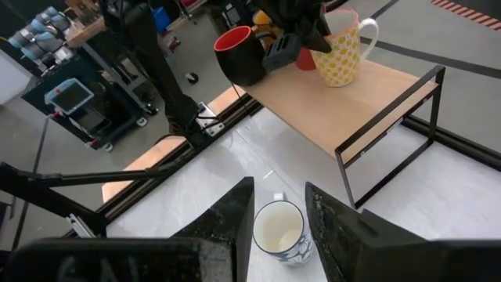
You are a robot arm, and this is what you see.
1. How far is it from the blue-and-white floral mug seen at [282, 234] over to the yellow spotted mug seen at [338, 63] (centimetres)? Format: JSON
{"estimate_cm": 29.2}
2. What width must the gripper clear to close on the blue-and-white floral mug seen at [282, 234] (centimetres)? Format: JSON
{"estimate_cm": 7.6}
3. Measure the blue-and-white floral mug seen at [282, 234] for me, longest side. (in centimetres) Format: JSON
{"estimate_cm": 11.4}
